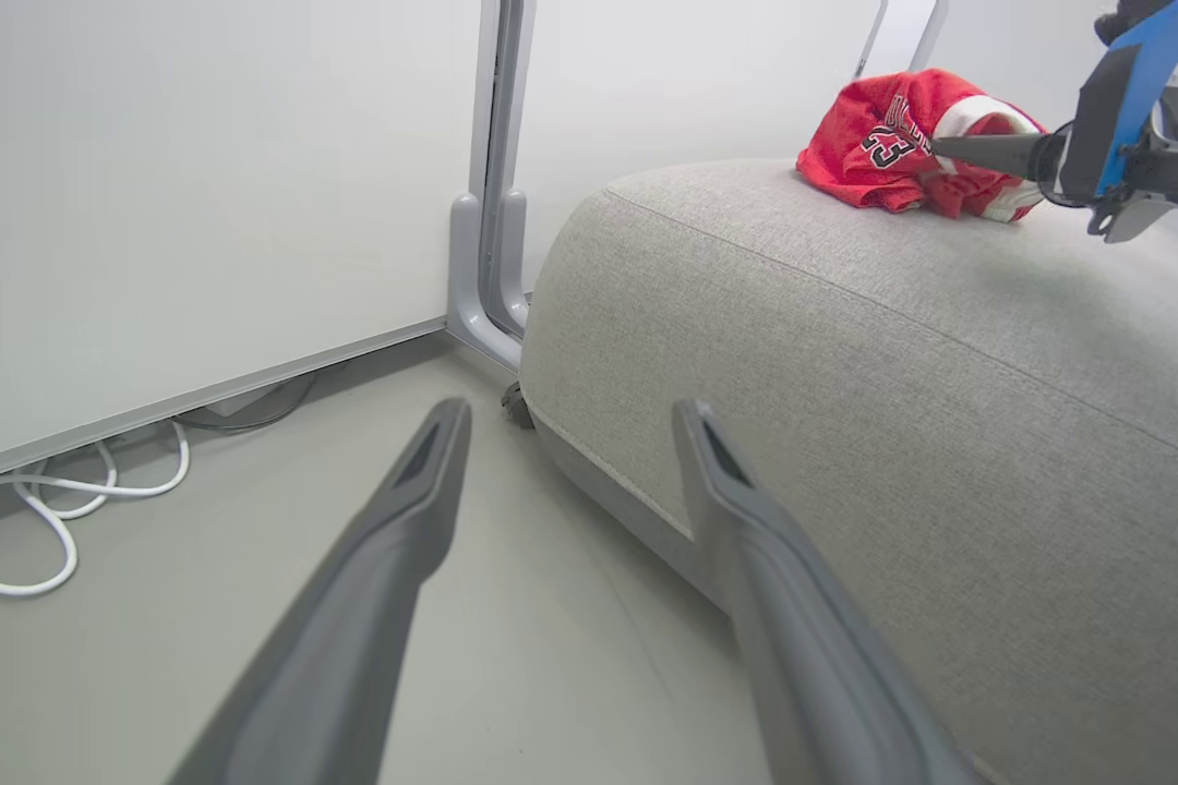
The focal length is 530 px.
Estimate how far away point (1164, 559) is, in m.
0.23
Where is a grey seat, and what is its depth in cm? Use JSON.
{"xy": [995, 388], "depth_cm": 26.9}
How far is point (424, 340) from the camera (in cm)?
79.0
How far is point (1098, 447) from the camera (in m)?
0.24
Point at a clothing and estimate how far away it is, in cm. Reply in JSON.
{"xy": [868, 159], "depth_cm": 38.1}
